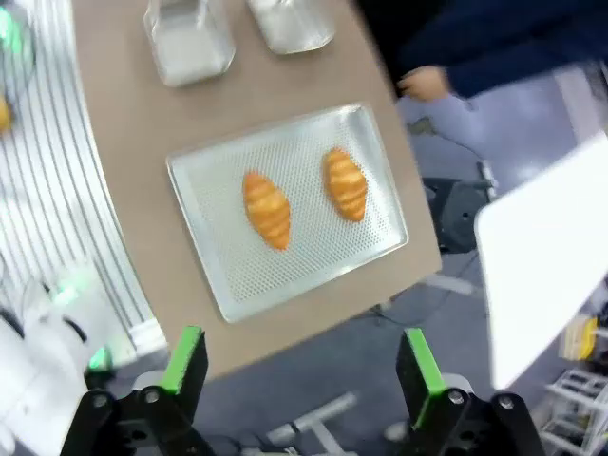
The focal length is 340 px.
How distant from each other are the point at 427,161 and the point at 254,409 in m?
1.588

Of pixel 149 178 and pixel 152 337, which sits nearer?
pixel 149 178

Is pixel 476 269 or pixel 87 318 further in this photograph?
pixel 476 269

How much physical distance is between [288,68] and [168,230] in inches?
14.73

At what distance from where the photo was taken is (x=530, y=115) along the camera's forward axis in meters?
2.152

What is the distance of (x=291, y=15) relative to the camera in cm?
61.2

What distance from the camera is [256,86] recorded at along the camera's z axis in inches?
23.37

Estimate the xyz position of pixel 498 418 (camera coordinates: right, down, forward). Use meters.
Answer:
(0.055, 0.052, 0.077)

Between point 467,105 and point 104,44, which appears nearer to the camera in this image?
point 104,44

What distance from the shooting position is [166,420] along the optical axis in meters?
0.078

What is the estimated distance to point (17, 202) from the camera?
22.01 inches

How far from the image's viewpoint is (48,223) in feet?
1.937

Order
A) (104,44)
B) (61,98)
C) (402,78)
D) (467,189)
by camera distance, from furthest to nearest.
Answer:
1. (467,189)
2. (402,78)
3. (61,98)
4. (104,44)

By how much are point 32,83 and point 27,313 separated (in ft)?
1.689

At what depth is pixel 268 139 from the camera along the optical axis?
0.604 meters

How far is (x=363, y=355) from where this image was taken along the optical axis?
5.613 feet

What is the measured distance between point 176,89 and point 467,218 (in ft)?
4.105

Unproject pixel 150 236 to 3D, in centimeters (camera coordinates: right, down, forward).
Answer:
(-26.1, 0.2, 54.5)

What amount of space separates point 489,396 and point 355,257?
225.0 centimetres

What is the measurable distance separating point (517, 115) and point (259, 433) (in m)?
2.652

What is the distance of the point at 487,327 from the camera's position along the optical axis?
2031 mm

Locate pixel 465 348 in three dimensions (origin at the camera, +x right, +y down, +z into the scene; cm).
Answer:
(103.4, 72.7, 197.1)

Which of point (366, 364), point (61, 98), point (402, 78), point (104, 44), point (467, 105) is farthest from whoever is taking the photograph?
point (467, 105)
